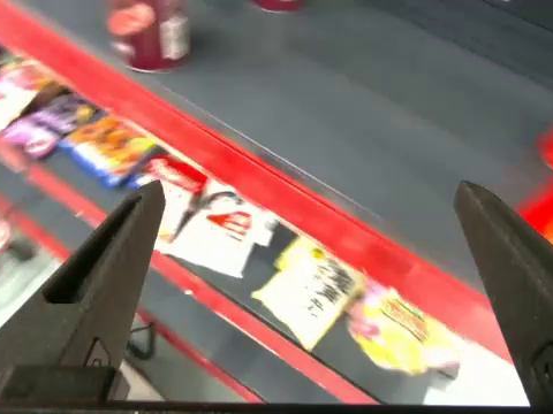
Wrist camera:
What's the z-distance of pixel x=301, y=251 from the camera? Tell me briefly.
I'd estimate 71 cm.
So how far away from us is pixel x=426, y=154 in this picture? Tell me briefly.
I'd estimate 33 cm.
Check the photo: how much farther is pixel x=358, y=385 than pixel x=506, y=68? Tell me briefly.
Around 20 cm, I think.
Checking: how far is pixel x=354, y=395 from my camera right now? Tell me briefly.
Somewhere near 64 cm.
